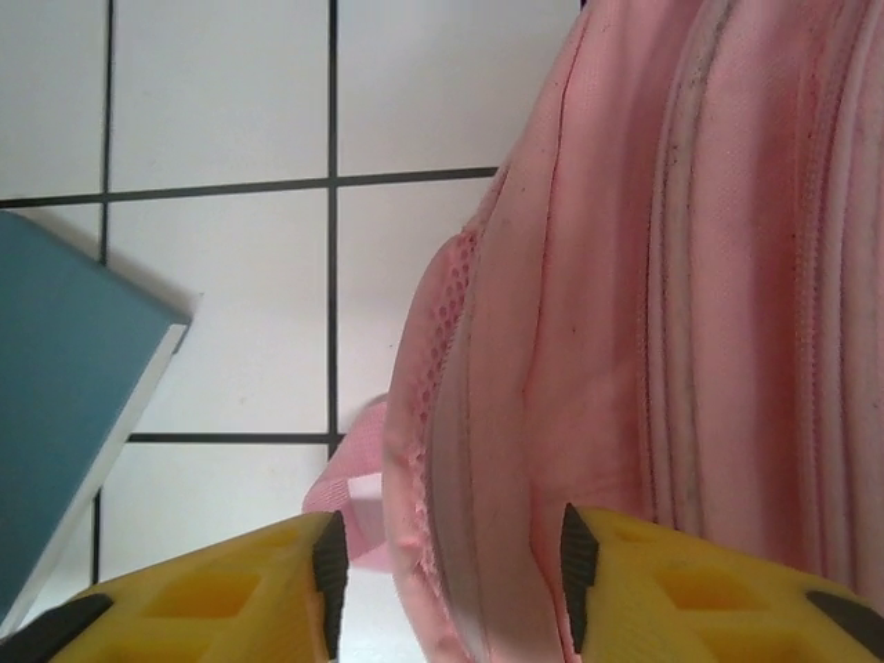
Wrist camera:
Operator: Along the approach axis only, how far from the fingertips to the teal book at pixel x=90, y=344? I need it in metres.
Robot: Around 0.117 metres to go.
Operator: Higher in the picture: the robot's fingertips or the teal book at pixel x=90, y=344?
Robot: In the picture, the teal book at pixel x=90, y=344 appears higher than the robot's fingertips.
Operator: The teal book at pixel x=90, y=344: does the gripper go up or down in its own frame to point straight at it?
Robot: The gripper should go down.
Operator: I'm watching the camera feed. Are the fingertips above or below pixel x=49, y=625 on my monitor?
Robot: In the photo, the fingertips are above pixel x=49, y=625.
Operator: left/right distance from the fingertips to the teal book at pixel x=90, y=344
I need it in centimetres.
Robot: Something like 13.8 centimetres left.
